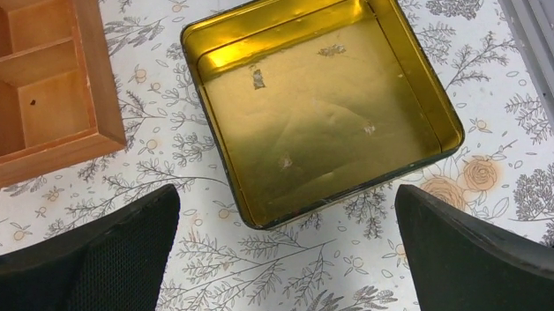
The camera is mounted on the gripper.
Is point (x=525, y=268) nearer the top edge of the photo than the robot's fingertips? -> no
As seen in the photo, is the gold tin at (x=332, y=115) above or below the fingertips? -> above
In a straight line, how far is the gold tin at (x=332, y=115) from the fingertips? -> 7.4 in
